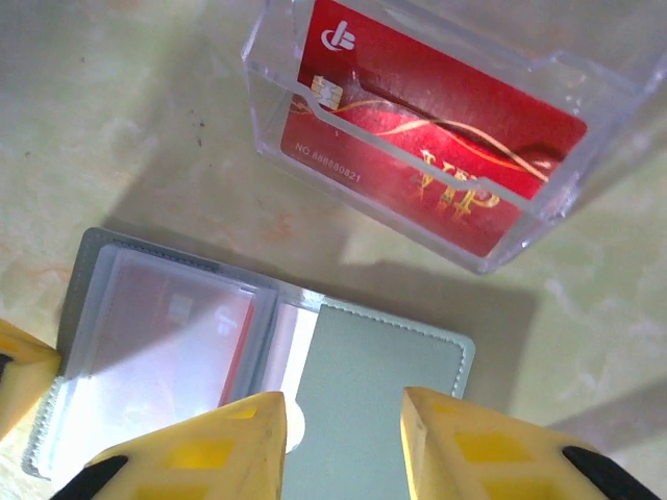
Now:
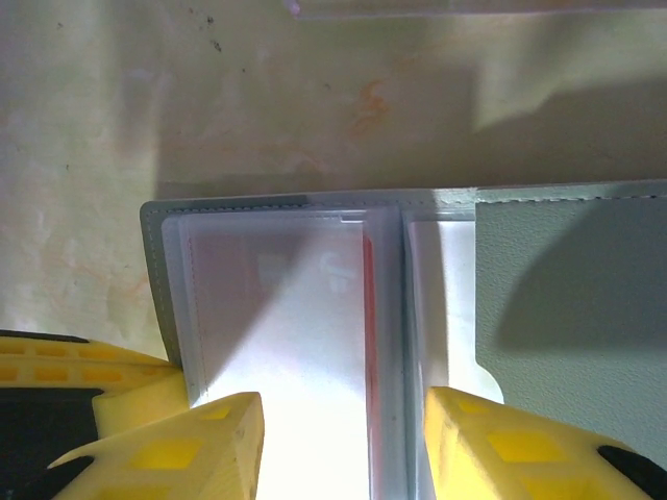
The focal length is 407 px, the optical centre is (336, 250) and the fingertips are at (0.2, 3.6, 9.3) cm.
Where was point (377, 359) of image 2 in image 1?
[232, 385]
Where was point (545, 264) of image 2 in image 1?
[347, 351]
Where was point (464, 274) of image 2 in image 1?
[303, 344]
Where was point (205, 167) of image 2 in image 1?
[152, 211]
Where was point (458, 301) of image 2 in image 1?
[295, 359]
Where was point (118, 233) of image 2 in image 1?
[48, 224]
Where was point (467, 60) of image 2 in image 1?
[342, 228]
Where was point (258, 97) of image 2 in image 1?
[213, 186]
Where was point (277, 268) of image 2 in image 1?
[184, 306]
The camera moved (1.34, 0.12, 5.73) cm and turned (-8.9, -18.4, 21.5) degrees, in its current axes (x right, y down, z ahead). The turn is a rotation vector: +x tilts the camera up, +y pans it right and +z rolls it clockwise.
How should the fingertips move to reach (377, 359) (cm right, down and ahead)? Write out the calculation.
Same point in image 1: (232, 385)
Lens distortion: small
Without the rotation = (232, 385) rotated by (8.9, 18.4, -21.5) degrees = (406, 321)
Parallax in y = 321 - 359 = -38 px
Pixels from centre = 321 - 250 = 71 px
Depth = (focal length * move down - pixels from centre * move ahead) / parallax = (407 * 0.12 - 71 * 5.73) / (-38) = (48.84 - 406.83) / (-38) = -357.99 / (-38) = 9.4 cm
Right of the camera = (x - centre x) * depth / focal length = (377 - 336) * 9.4 / 407 = 0.9 cm
Down from the camera = (y - centre y) * depth / focal length = (359 - 250) * 9.4 / 407 = 2.5 cm
From the fingertips = (right, down, depth) - fingertips = (0.9, 2.5, 9.4) - (0.2, 3.6, 9.3) = (0.7, -1.1, 0.1) cm
Between the fingers? maybe
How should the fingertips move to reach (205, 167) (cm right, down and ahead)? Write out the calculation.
Same point in image 1: (152, 211)
Lens distortion: small
Without the rotation = (152, 211) rotated by (8.9, 18.4, -21.5) degrees = (277, 196)
Parallax in x = 277 - 205 = 72 px
Pixels from centre = 277 - 336 = -59 px
Depth = (focal length * move right - pixels from centre * move ahead) / parallax = (407 * 1.34 - (-59) * 5.73) / 72 = (545.38 - (-338.07)) / 72 = 883.45 / 72 = 12.3 cm
Right of the camera = (x - centre x) * depth / focal length = (205 - 336) * 12.3 / 407 = -4.0 cm
Down from the camera = (y - centre y) * depth / focal length = (167 - 250) * 12.3 / 407 = -2.5 cm
From the fingertips = (right, down, depth) - fingertips = (-4.0, -2.5, 12.3) - (0.2, 3.6, 9.3) = (-4.2, -6.1, 3.0) cm
Between the fingers? no
